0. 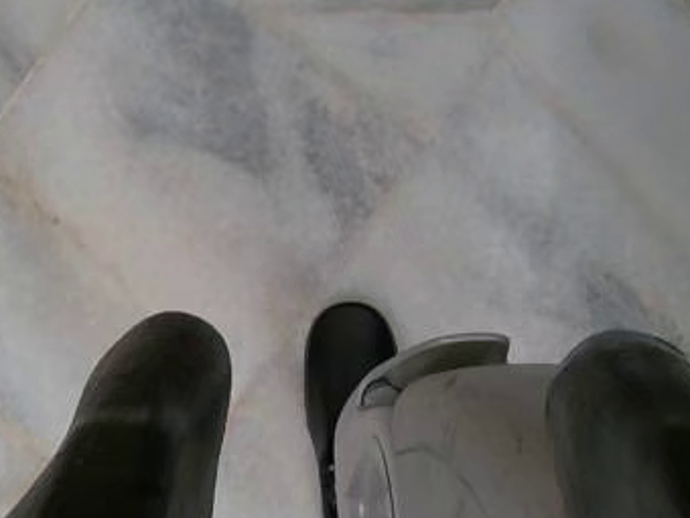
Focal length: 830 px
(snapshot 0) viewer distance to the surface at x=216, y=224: 618 mm
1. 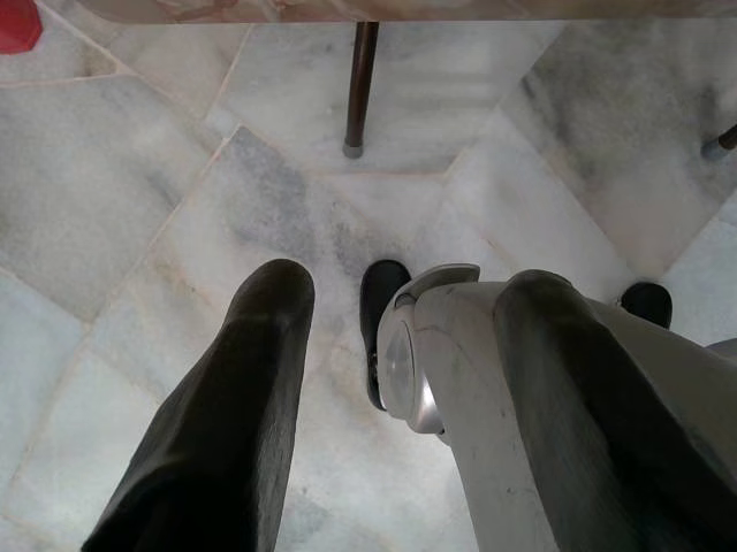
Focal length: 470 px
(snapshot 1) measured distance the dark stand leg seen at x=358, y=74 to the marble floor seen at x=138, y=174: 329 mm
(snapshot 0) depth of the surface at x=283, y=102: 623 mm
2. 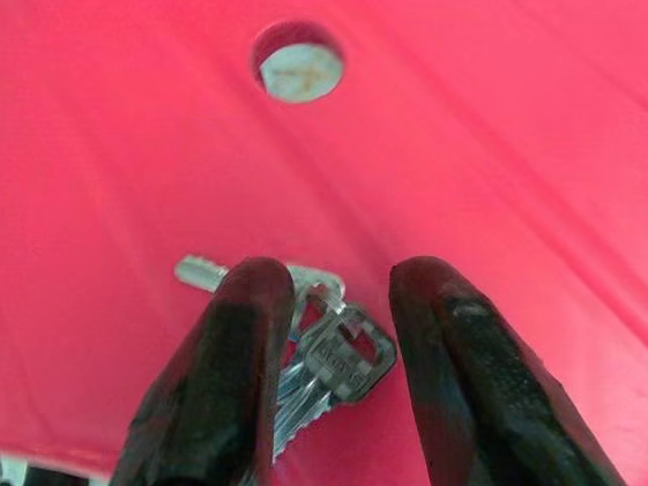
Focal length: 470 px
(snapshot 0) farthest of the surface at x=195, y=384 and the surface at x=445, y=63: the surface at x=445, y=63
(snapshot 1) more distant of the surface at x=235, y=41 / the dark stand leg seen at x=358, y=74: the surface at x=235, y=41
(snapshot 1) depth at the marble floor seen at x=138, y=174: 603 mm
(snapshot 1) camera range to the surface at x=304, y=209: 607 mm
